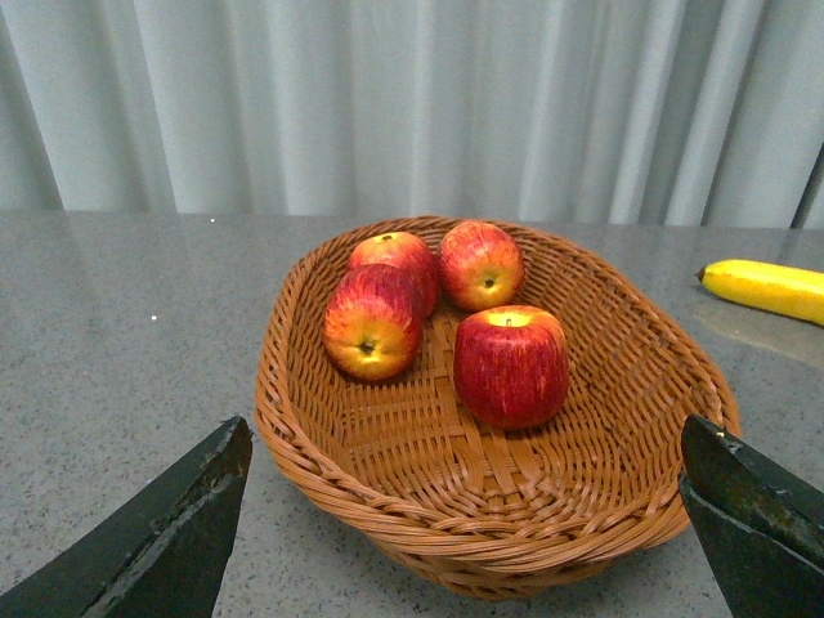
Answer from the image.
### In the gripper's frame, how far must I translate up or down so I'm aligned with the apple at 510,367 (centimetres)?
Go 8.8 cm down.

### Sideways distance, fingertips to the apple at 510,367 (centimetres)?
4.3 cm to the right or so.

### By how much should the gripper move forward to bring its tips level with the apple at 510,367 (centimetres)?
I'd say 14.1 cm.

